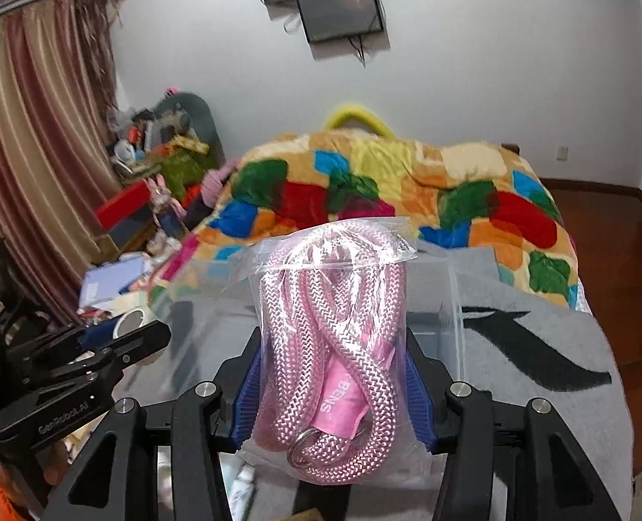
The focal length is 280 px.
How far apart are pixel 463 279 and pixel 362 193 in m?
0.43

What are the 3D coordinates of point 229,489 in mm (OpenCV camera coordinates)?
(-67, 163, 146)

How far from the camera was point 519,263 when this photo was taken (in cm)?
40.7

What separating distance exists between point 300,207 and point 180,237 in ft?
2.09

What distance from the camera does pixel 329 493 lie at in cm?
14.5

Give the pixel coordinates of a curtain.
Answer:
(27,153)

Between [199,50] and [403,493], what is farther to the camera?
[199,50]

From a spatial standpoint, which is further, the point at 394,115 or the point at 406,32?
the point at 394,115

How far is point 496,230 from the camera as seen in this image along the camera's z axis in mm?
458

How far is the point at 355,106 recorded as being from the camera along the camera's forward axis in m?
1.42

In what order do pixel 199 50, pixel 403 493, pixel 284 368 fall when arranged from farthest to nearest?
1. pixel 199 50
2. pixel 403 493
3. pixel 284 368

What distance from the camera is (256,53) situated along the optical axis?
128.6cm

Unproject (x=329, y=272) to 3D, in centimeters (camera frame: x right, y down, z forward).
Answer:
(0.4, 0.5, 11.4)

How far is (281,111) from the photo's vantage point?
60.07 inches

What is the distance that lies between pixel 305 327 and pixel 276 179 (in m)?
0.62

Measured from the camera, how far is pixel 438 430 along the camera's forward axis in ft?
0.20

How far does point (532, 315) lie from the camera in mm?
219

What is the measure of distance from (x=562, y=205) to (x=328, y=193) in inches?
59.82
